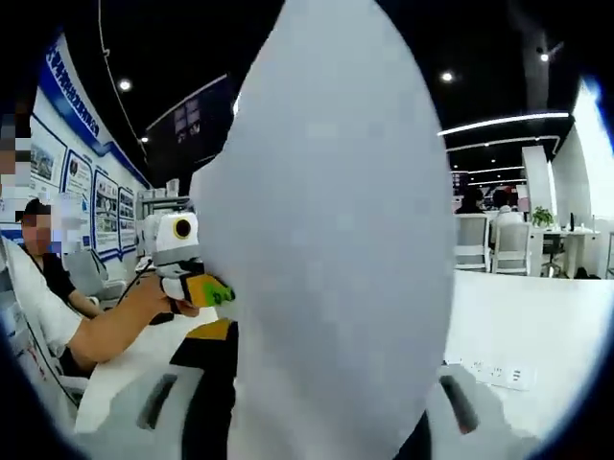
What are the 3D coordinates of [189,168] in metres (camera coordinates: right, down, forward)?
(-0.509, -0.279, 0.734)

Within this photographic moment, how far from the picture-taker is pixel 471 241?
1.42 m

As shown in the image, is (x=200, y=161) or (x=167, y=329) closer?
(x=167, y=329)

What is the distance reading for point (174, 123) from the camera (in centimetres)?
67.9

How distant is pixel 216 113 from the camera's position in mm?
624

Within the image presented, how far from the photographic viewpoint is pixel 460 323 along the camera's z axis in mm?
317

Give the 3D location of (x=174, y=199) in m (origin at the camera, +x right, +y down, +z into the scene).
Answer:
(-3.256, -0.807, 4.119)

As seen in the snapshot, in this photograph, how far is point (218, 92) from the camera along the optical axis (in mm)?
591

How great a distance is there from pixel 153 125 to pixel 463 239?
246.1cm

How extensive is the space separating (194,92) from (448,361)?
1160 mm

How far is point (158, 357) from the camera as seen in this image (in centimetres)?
25.8

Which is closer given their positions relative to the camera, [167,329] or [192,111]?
[167,329]

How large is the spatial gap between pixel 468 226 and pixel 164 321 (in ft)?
7.01

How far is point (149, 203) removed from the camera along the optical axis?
151.62 inches

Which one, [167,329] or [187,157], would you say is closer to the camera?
[167,329]

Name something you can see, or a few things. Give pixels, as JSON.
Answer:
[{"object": "papers", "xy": [336, 240]}, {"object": "socket strip", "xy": [490, 372]}, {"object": "table", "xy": [536, 325]}]

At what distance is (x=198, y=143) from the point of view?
68.3 cm

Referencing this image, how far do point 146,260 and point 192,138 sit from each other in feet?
1.77
